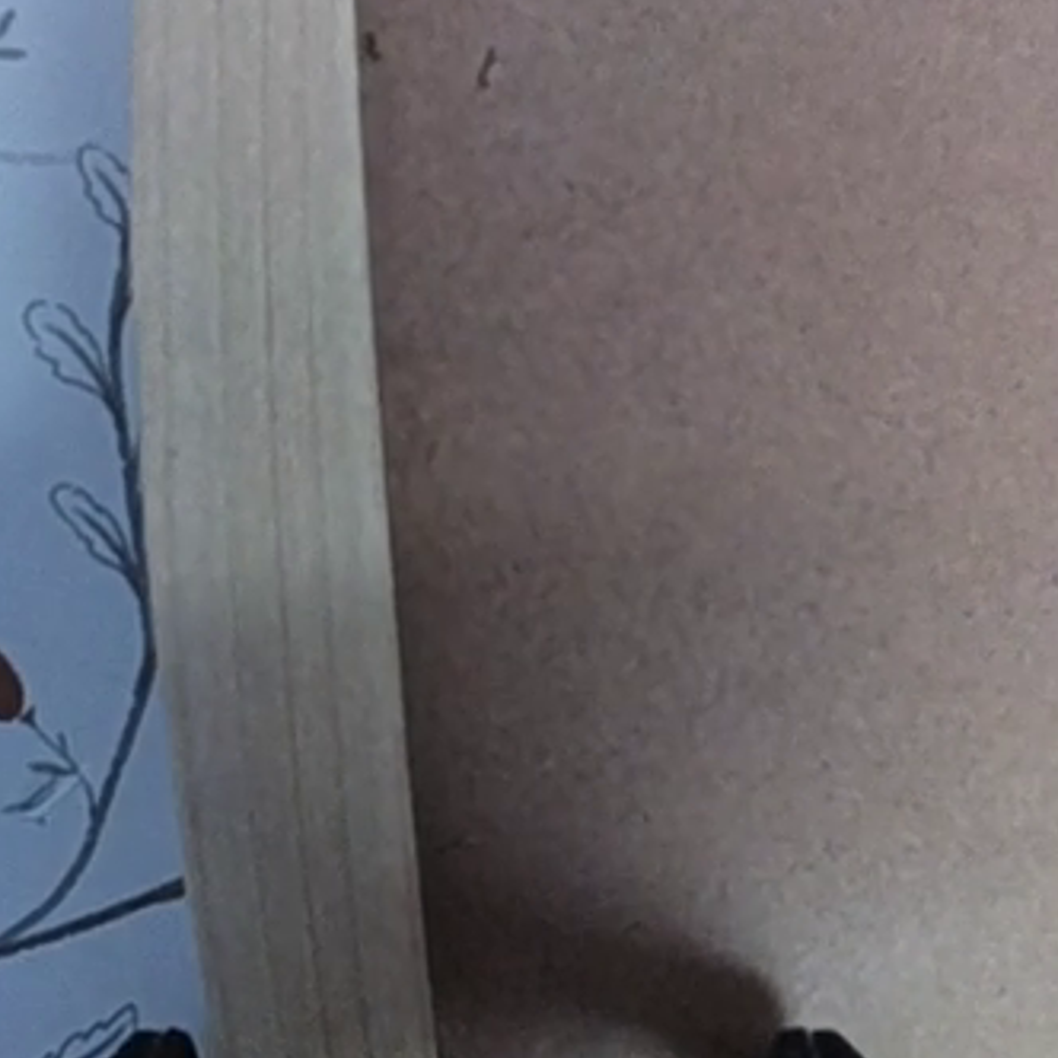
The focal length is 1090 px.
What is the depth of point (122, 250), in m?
0.10
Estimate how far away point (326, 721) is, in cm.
7.8
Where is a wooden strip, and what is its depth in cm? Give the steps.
Pixel: (253, 266)
Edges: (154, 566), (386, 547)
Apparent size = sqrt((386 - 154)^2 + (566 - 547)^2) = 233 px
Physical size: about 1.7 cm
Distance = focal length * physical size / apparent size = 1090 * 1.7 / 233 = 8.0 cm
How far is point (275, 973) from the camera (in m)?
0.08
